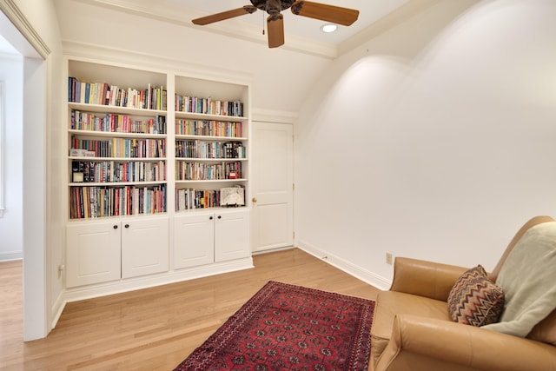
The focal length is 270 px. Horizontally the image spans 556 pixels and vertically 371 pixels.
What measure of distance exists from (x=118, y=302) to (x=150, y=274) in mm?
414

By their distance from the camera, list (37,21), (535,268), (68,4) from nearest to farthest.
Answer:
(535,268)
(37,21)
(68,4)

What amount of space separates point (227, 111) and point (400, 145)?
6.94 feet

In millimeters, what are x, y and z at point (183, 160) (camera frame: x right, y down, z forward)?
(-1169, -312, 3307)

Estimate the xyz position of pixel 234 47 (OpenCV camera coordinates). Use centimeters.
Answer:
(-50, -157, 303)

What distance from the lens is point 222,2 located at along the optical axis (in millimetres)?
2428

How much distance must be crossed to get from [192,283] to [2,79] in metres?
3.70

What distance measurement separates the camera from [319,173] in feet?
12.5

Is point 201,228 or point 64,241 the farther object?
point 201,228

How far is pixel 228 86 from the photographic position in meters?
3.44

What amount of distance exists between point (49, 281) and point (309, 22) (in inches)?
130

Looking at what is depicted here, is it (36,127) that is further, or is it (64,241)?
(64,241)

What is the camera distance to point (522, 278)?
125 centimetres

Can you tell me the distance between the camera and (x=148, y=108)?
2.98 meters

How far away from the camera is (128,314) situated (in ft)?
7.66

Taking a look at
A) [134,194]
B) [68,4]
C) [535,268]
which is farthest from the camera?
[134,194]

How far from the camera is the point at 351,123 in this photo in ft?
10.6

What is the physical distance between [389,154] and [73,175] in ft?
10.6

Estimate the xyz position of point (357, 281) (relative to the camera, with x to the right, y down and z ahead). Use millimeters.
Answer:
(901, 1093, 3021)

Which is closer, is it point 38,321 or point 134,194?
point 38,321

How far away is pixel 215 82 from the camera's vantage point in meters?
3.30

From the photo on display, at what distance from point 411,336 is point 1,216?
4902 millimetres

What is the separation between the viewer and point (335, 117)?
3.46m
